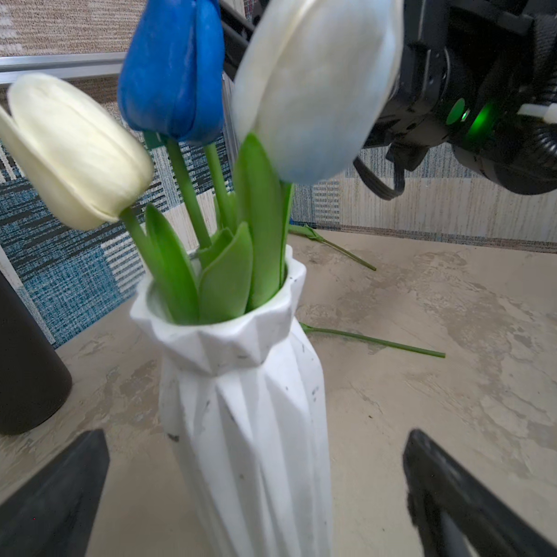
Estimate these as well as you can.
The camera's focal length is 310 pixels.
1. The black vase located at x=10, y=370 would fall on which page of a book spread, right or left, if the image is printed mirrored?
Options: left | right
right
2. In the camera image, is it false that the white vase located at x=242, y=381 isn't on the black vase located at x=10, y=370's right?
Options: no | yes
yes
